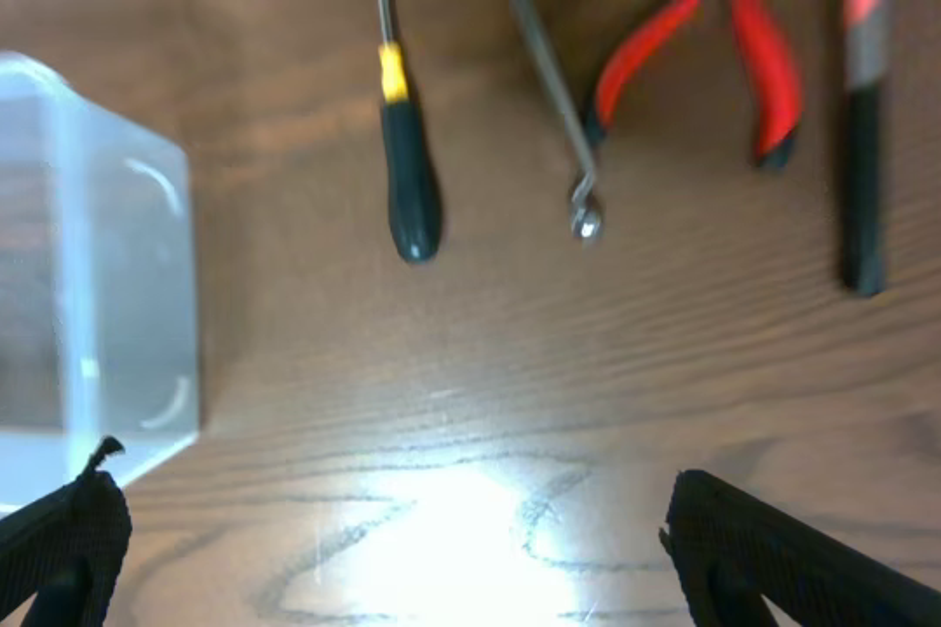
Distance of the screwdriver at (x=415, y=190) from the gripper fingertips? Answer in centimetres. ~18.6 cm.
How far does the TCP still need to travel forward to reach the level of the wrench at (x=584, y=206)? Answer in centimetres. ~17.6 cm.
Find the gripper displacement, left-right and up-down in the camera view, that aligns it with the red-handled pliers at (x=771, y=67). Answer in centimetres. 15.0 cm right, 6.7 cm up.
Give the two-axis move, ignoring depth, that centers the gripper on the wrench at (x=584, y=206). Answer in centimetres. 8.4 cm right, 0.9 cm up.
